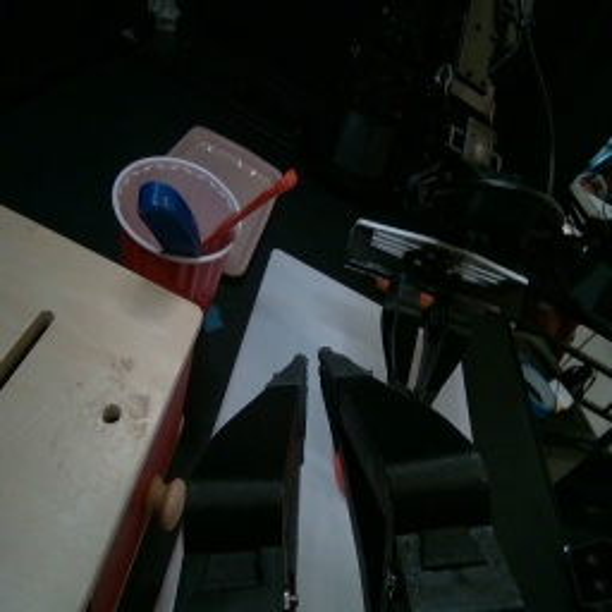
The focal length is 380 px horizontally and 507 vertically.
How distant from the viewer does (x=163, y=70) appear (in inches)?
24.01

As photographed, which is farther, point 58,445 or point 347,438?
point 58,445

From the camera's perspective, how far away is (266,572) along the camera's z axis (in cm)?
6.8

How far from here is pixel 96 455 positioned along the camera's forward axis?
0.169 m

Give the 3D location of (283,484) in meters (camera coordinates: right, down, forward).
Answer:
(-0.004, 0.026, 0.072)

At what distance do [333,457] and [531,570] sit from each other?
20.2 cm

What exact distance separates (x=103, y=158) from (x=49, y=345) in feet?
1.046

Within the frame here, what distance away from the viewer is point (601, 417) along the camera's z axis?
43.41 inches

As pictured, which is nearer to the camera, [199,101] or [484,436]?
[484,436]

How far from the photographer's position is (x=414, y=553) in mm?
69

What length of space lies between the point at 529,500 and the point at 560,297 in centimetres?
35.8

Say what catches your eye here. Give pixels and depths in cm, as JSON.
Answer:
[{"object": "blue knife", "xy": [170, 213], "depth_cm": 21.4}, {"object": "red knife", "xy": [264, 199], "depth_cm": 24.6}]

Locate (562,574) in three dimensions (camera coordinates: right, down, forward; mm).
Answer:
(244, 190, 351)

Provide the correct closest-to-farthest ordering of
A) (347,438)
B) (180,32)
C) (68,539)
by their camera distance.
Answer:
(347,438) → (68,539) → (180,32)

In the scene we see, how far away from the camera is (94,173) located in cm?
42.7

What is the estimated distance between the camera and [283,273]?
1.460 feet

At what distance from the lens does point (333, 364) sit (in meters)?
0.128

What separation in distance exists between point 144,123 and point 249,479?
0.538 meters
